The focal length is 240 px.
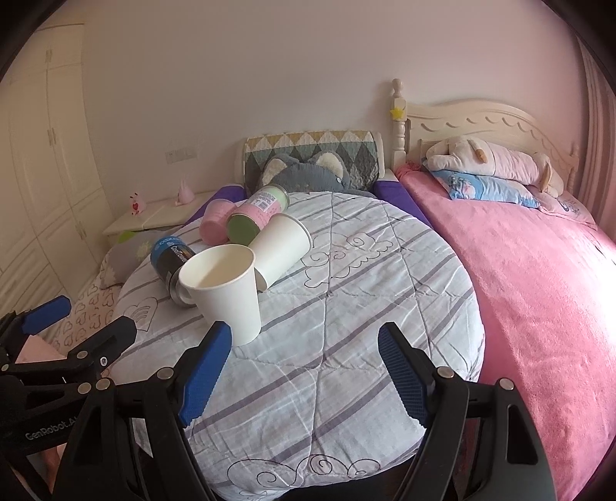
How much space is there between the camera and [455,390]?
0.06 meters

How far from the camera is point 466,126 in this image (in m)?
0.93

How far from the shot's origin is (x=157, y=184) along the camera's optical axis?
1390mm

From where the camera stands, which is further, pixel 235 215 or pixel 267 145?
pixel 267 145

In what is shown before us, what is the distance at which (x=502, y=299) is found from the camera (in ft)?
1.33

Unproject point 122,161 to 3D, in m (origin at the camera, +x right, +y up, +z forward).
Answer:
(-1.368, 0.778, 1.278)

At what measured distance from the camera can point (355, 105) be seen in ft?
3.37

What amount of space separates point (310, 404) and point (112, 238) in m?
1.74

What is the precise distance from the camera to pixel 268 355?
21.9 cm

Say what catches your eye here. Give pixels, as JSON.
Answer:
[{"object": "pink bed", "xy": [539, 278]}]

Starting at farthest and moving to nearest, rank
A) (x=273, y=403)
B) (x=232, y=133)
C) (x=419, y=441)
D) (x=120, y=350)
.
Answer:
(x=232, y=133) > (x=273, y=403) > (x=419, y=441) > (x=120, y=350)

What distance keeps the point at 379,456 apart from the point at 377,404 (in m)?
0.05

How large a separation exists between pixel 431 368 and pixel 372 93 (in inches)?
52.33

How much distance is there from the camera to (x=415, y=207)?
2.509ft

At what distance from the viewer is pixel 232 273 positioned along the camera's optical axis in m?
0.24

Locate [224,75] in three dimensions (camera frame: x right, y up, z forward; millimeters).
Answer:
(-439, 1050, 960)

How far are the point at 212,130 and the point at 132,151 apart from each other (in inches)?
27.61

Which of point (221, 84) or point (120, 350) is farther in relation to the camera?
point (221, 84)
